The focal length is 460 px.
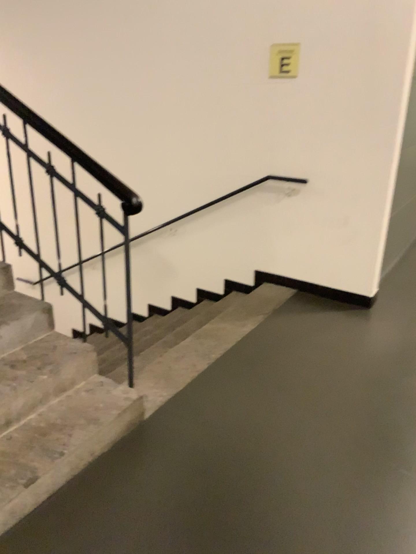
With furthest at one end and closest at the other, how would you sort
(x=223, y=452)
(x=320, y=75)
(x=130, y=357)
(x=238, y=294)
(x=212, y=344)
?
(x=238, y=294) > (x=320, y=75) > (x=212, y=344) > (x=130, y=357) > (x=223, y=452)

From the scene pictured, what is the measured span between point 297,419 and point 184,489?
0.68 meters

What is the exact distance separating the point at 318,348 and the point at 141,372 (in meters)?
1.11

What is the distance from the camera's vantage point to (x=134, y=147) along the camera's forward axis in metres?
4.22

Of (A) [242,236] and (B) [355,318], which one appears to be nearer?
(B) [355,318]

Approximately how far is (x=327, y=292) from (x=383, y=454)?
1723 mm

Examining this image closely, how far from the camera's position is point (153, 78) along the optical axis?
3.89 metres

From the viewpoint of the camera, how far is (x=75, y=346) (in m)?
2.29

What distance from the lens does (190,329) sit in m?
3.29

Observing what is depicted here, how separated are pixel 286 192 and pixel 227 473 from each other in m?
2.24

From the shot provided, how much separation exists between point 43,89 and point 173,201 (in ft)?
6.08

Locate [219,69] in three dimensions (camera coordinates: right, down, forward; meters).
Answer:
(0.09, -1.55, 3.56)

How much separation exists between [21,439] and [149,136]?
9.57 feet

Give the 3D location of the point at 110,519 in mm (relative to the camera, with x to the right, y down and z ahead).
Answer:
(-355, 913, 1704)

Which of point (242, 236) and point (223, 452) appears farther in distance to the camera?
point (242, 236)

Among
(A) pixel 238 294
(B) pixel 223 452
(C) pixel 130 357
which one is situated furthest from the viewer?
(A) pixel 238 294

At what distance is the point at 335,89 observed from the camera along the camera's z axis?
10.3 ft

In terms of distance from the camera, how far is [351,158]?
127 inches

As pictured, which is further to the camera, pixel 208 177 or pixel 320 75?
pixel 208 177

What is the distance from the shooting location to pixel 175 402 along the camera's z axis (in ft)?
7.73

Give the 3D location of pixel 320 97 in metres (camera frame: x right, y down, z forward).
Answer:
(0.78, -1.20, 3.21)

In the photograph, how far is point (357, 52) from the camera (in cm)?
300

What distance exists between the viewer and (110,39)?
4.03 metres
